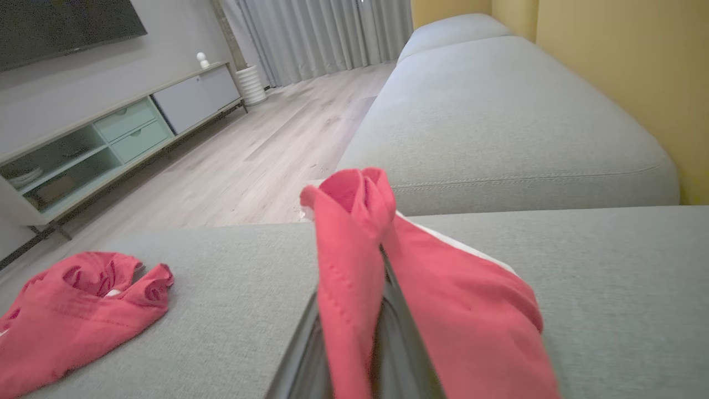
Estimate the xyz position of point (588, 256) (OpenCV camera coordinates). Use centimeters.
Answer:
(20.2, 3.0, 23.1)

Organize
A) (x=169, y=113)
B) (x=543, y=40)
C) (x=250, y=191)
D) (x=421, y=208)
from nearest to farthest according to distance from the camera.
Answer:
(x=421, y=208) < (x=543, y=40) < (x=250, y=191) < (x=169, y=113)

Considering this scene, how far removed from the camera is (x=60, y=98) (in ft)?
5.405

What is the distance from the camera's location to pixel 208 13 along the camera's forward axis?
2.710 metres

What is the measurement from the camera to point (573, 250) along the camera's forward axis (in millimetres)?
239

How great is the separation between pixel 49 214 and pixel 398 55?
324.0 centimetres

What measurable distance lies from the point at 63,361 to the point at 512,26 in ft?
6.109

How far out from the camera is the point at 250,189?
1.370m

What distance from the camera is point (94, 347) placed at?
0.854ft

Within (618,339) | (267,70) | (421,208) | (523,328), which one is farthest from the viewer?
(267,70)

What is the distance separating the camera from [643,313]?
18.1cm

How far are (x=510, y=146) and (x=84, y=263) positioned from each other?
63.5 cm

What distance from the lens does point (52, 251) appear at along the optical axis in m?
1.429

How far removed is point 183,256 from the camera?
1.239 ft

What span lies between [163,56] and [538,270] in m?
3.094

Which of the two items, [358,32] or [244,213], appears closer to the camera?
[244,213]

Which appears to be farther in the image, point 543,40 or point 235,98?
point 235,98

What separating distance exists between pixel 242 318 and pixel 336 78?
3.200 m

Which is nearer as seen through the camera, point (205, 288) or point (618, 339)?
point (618, 339)

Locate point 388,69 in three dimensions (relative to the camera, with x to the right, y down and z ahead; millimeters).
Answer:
(330, -1520, 2711)

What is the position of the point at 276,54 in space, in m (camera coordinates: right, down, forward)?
(-0.961, -2.048, 3.300)

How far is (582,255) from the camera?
23.3 centimetres

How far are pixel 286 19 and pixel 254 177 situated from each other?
8.547 ft
